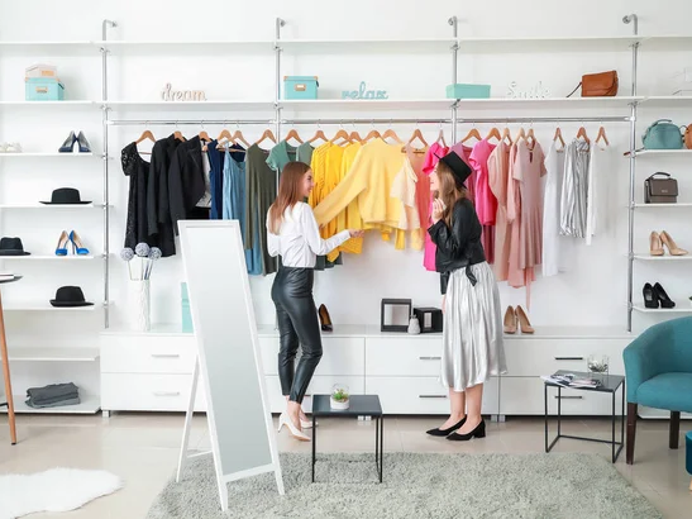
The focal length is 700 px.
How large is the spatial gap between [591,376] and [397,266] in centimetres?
169

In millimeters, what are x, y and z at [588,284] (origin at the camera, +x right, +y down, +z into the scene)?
(1814, 184, 5253)

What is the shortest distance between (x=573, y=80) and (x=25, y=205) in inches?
160

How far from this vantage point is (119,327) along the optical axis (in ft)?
17.0

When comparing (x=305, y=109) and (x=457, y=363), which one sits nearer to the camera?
(x=457, y=363)

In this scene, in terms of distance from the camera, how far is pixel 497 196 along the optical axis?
192 inches

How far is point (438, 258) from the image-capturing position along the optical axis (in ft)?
14.2

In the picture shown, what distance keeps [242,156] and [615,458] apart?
318 cm

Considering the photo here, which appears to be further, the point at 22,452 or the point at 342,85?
the point at 342,85

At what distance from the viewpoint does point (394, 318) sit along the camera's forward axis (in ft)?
16.5

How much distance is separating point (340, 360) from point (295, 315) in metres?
0.65

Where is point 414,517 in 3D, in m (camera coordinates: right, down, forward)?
(0.31, 1.16, 3.16)

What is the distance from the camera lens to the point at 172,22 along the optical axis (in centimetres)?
520

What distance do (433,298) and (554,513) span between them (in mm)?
2264

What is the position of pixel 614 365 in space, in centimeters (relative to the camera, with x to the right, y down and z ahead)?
(183, 72, 480)

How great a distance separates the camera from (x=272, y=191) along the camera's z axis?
495cm

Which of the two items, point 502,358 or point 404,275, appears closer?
point 502,358

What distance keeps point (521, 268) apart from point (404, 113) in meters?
1.43

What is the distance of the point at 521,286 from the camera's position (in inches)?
201

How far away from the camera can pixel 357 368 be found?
480cm

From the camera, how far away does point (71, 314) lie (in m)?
5.33
